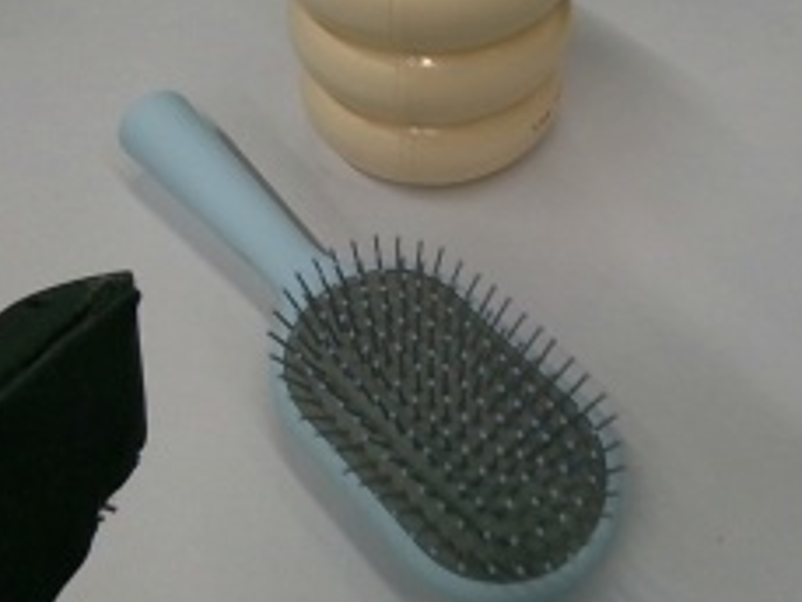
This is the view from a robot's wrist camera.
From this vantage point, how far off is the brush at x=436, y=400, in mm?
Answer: 219mm.
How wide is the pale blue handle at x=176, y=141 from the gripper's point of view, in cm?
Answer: 2.6cm.
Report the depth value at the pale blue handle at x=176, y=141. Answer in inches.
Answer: 10.8in.
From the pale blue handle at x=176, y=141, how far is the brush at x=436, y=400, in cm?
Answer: 13.5cm.
